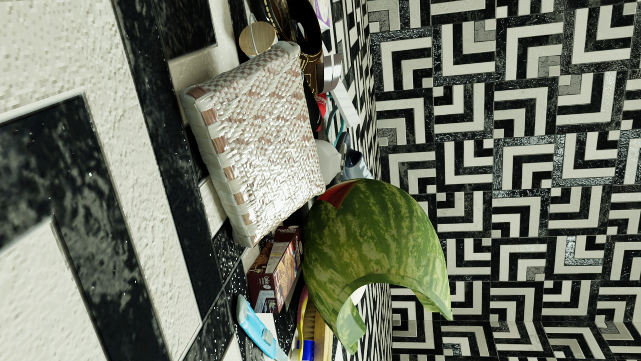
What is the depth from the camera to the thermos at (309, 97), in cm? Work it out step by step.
Opposite edges: (243, 30), (320, 119)
Actual size across the line of sight ≈ 15.3 cm
Size in the image = √((320 - 243)² + (119 - 30)²) = 118 px
Focal length ≈ 460 px
Depth = focal length · actual size / size in the image = 460 · 15.3 / 118 = 59.6 cm
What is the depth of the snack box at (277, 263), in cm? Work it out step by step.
Opposite edges: (292, 225), (256, 313)
Actual size across the line of sight ≈ 12.2 cm
Size in the image = √((292 - 256)² + (313 - 225)²) = 95 px
Depth = focal length · actual size / size in the image = 460 · 12.2 / 95 = 59.1 cm
